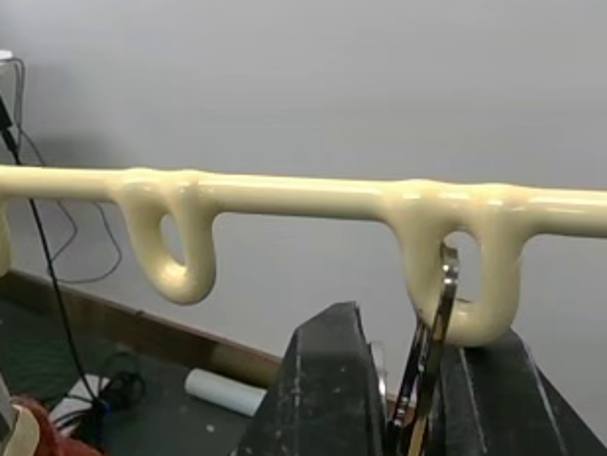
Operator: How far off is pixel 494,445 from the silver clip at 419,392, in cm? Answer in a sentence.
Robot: The vector from the silver clip at 419,392 to pixel 494,445 has a length of 1.3 centimeters.
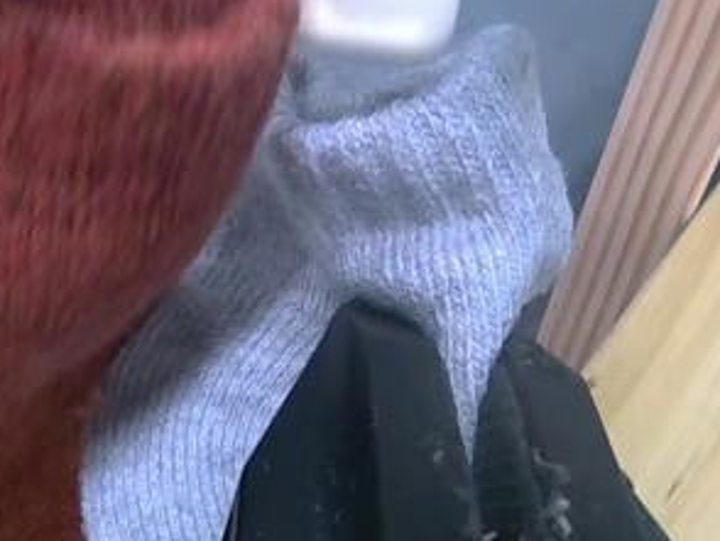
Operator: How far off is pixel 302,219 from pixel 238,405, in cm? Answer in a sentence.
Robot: The vector from pixel 238,405 to pixel 302,219 has a length of 1.7 centimeters.
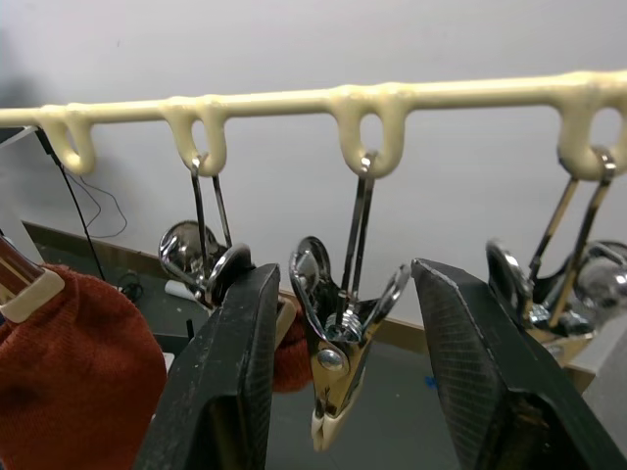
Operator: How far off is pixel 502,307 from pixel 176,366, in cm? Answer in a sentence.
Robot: The vector from pixel 176,366 to pixel 502,307 has a length of 6.1 centimeters.
